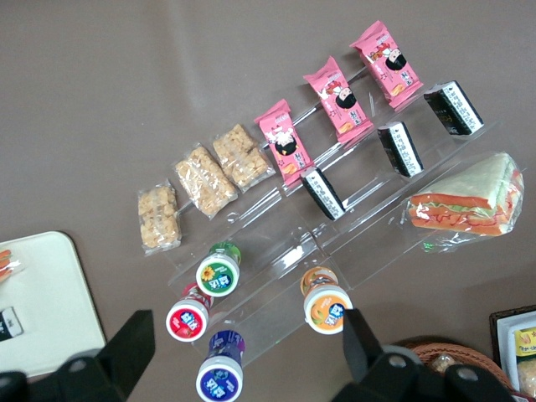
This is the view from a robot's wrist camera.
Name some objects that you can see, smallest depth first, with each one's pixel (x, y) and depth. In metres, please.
- wrapped sandwich: [484, 198]; 0.332 m
- black rectangular package: [396, 140]; 0.427 m
- black rectangular package: [449, 102]; 0.427 m
- black rectangular package: [318, 187]; 0.436 m
- pink snack package: [378, 49]; 0.487 m
- pink snack package: [276, 125]; 0.498 m
- pink snack package: [350, 121]; 0.499 m
- brown wicker basket: [427, 353]; 0.585 m
- clear acrylic display stand: [280, 233]; 0.592 m
- white tray: [51, 300]; 0.610 m

